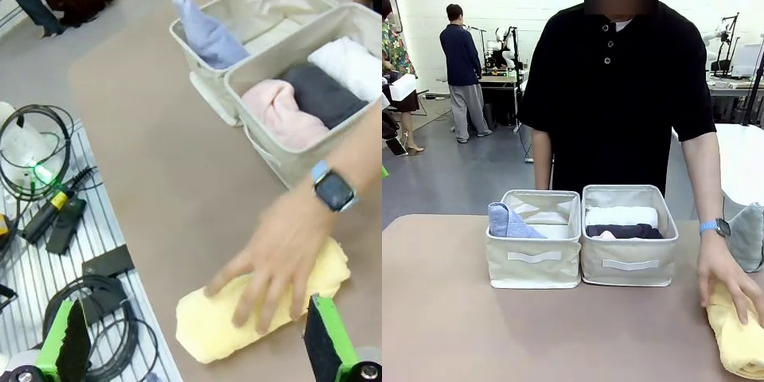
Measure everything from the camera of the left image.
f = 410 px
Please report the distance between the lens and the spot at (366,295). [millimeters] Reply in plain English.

The depth of the spot at (366,295) is 502 millimeters.

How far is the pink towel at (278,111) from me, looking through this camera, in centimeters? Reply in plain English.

Seen from the camera, the pink towel at (278,111) lies at a depth of 60.1 centimeters.

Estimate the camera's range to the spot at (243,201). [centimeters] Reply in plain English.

The spot at (243,201) lies at roughly 65.6 centimeters from the camera.

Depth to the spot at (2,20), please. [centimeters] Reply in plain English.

The spot at (2,20) appears at a camera distance of 390.3 centimeters.

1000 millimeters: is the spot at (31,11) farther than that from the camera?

yes

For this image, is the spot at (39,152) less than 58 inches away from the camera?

yes

